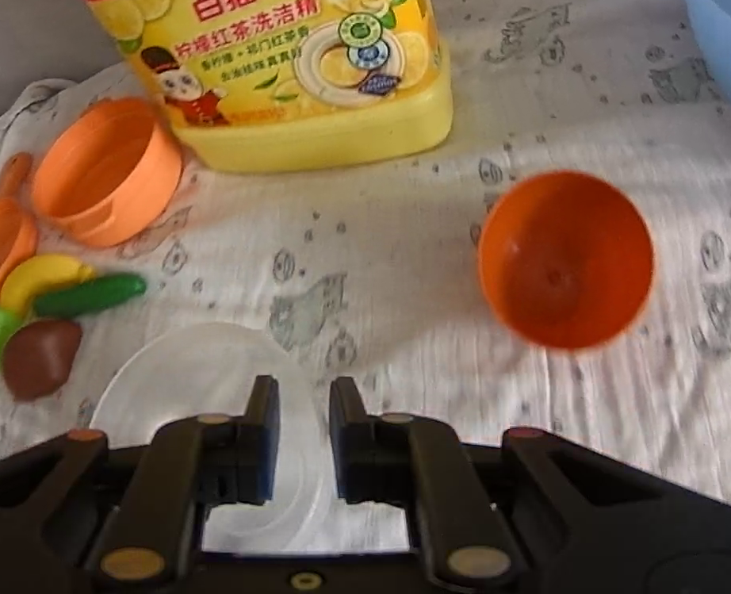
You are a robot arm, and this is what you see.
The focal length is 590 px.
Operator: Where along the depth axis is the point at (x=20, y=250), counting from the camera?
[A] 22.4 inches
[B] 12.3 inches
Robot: [B] 12.3 inches
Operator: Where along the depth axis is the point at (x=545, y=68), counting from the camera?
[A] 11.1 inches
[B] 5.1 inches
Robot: [A] 11.1 inches
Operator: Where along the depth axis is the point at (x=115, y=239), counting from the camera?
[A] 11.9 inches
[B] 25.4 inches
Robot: [A] 11.9 inches
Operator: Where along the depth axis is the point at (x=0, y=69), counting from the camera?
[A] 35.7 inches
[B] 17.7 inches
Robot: [B] 17.7 inches
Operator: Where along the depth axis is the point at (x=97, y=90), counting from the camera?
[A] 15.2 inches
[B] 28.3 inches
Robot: [A] 15.2 inches
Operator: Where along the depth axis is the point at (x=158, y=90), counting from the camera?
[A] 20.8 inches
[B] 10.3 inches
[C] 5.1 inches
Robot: [B] 10.3 inches
